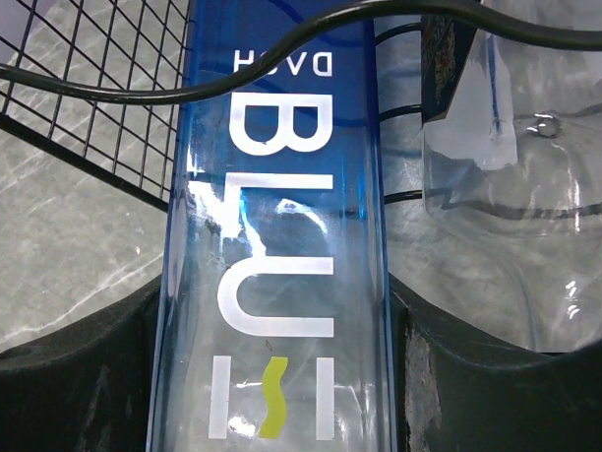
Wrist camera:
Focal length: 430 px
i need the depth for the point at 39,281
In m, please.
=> 0.233 m
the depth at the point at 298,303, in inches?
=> 4.1 in
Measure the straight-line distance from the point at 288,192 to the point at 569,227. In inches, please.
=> 4.7 in
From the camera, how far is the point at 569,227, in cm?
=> 16.5 cm
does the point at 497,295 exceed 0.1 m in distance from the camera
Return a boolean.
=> True
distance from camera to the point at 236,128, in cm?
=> 11.8 cm
